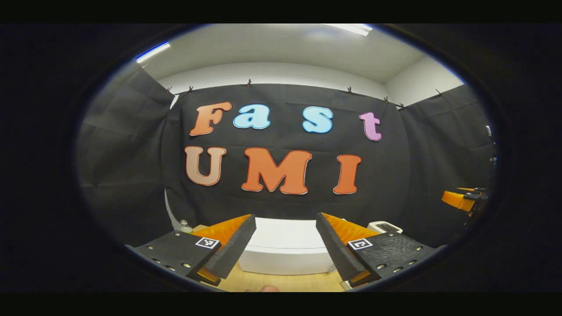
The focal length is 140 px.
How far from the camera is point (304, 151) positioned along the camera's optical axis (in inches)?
25.97

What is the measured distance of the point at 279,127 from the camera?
673 mm

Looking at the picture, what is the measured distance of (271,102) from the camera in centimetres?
67.7

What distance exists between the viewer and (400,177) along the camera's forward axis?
54.4 cm

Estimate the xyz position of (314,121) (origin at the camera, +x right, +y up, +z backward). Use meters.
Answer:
(0.165, 0.224, -0.664)

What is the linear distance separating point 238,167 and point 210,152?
0.614 feet

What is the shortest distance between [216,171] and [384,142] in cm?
91.2

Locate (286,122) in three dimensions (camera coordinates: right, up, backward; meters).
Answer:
(0.026, 0.220, -0.672)

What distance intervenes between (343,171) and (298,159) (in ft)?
0.752

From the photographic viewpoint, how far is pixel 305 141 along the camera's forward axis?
0.660 meters

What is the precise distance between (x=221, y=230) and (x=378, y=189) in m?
0.727

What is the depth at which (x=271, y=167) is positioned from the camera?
66.2 cm

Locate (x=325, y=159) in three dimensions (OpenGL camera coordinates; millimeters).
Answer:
(214, 9, -659)

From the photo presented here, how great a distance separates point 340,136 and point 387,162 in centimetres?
30.2

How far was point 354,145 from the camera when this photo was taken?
2.104 ft

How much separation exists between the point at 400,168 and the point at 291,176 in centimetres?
60.0

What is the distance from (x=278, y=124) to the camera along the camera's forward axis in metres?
0.674

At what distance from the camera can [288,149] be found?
0.662m
